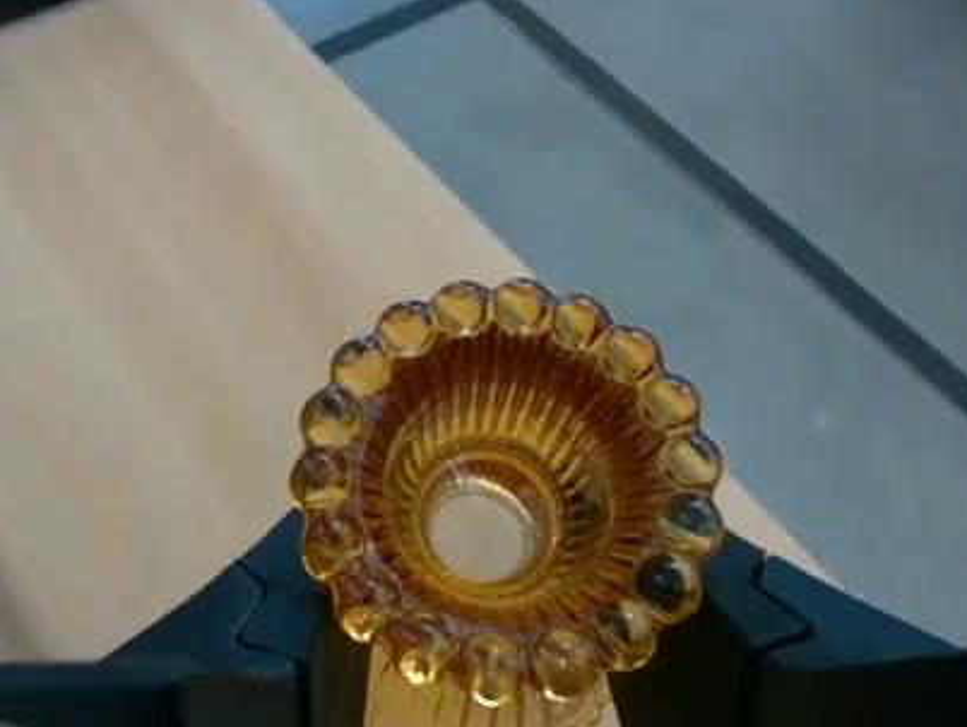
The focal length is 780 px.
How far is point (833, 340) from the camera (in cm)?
149.6
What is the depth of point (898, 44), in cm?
193.7
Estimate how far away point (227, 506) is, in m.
0.234
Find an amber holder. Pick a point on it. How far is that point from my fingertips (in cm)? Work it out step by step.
Where the fingertips would meet: pixel (493, 508), depth ≈ 10.9 cm
Amber holder: pixel (508, 470), depth ≈ 9.5 cm
Forward = object depth - fingertip depth = 9.5 - 10.9 = -1.4 cm
Right of the fingertips ≈ 0.1 cm
Down from the fingertips ≈ -0.7 cm
Straight-line distance = sqrt(forward^2 + right^2 + down^2) = sqrt((-1.4)^2 + 0.1^2 + (-0.7)^2) = 1.6 cm
